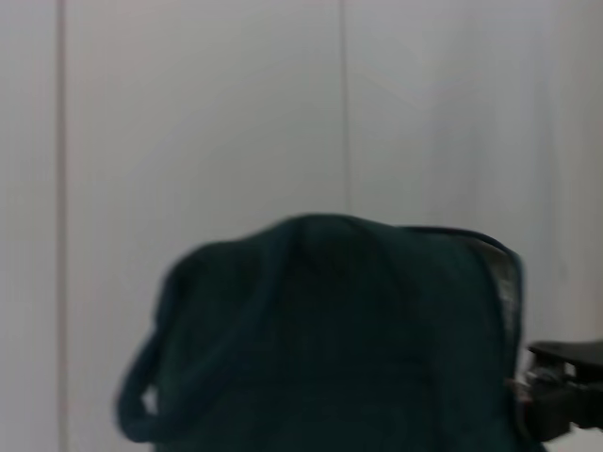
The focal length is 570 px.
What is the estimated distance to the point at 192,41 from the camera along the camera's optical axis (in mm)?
588

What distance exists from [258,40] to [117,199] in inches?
10.10

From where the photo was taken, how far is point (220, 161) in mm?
603

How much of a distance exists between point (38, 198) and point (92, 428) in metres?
0.201

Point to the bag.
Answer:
(330, 348)

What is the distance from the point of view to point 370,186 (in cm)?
78.0

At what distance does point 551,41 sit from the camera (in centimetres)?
126.6

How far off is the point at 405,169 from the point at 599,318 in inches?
34.37

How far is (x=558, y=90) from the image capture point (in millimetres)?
1278

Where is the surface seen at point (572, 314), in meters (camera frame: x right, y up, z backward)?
(0.614, -0.192, -1.283)

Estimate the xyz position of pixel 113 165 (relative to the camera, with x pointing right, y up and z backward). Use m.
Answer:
(-0.163, 0.057, -0.519)

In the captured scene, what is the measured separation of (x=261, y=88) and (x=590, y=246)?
1.060m

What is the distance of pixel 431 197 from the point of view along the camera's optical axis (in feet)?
2.907

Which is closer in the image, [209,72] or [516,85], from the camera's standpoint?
[209,72]

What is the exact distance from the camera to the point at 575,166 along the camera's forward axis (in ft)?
4.379

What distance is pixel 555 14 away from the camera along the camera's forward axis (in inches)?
50.92

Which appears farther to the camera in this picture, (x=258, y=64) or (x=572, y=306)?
(x=572, y=306)

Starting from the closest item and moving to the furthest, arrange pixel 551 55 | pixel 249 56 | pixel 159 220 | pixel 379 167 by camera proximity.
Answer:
pixel 159 220 → pixel 249 56 → pixel 379 167 → pixel 551 55
